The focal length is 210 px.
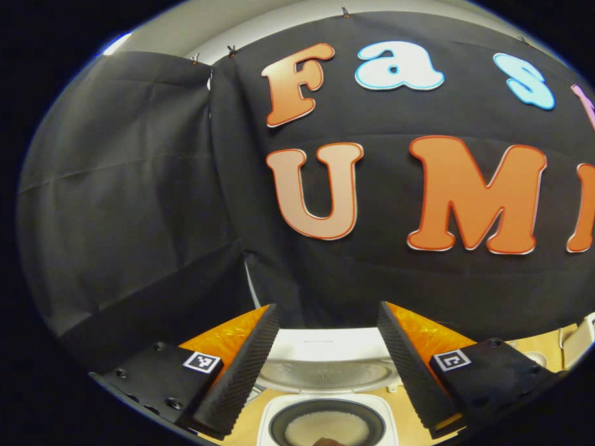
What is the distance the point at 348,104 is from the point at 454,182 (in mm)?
361

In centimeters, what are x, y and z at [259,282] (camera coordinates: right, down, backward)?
(-17.7, 30.4, -89.8)

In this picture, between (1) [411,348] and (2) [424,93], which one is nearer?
(1) [411,348]

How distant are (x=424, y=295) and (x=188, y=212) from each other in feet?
2.65

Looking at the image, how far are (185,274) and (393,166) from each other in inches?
28.44

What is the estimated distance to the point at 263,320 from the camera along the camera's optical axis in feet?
0.39

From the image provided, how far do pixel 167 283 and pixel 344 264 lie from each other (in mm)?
574

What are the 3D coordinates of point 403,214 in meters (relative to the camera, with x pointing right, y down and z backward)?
(0.260, -0.023, -0.463)

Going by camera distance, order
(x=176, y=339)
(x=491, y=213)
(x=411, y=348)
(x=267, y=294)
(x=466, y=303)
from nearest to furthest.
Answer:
(x=411, y=348)
(x=491, y=213)
(x=466, y=303)
(x=176, y=339)
(x=267, y=294)

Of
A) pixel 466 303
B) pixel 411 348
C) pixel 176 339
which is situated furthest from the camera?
pixel 176 339

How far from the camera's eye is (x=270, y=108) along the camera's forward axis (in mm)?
638

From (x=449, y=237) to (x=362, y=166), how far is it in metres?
0.30

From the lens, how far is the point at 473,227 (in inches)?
13.90

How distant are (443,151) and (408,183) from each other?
4.92 inches

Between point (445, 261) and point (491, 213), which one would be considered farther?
point (445, 261)

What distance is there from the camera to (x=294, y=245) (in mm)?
757

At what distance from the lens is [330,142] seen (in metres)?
0.54

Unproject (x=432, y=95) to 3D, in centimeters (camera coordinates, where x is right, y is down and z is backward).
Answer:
(31.0, -35.8, -33.0)

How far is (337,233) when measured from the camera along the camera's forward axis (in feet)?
1.99

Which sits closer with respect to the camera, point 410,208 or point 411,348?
point 411,348

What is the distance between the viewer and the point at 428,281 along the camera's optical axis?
45.8 centimetres

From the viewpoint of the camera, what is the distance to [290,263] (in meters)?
0.83

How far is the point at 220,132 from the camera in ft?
2.50
